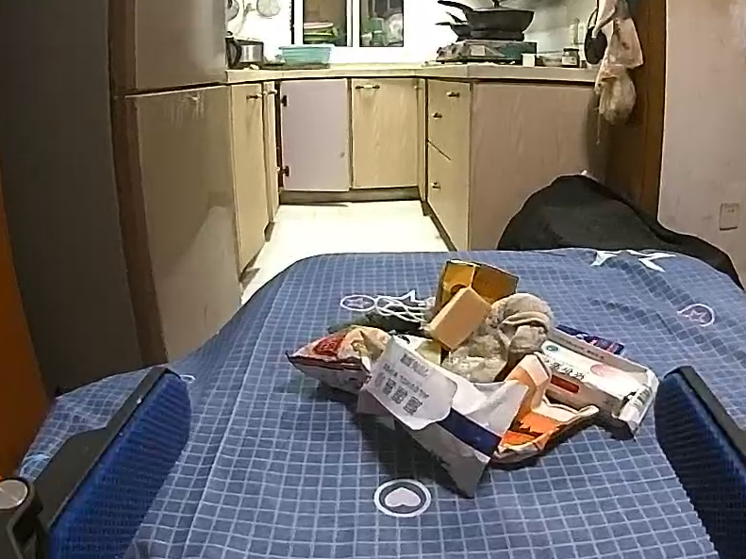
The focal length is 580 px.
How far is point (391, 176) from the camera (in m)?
3.51
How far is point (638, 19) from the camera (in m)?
1.71
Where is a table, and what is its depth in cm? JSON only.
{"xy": [273, 526], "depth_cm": 31.6}
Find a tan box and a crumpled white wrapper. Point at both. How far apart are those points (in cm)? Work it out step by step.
Tan box: at (462, 314), depth: about 47.8 cm
Crumpled white wrapper: at (424, 398), depth: about 38.0 cm
Gap in the image plane: about 5.2 cm
Depth gap = 47.8 - 38.0 = 9.8 cm
Straight-line distance = sqrt(gap in the image plane^2 + depth gap^2) = sqrt(5.2^2 + 9.8^2) = 11.1 cm
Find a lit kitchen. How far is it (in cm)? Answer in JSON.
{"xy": [378, 17], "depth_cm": 383.3}
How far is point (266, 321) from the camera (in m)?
0.60
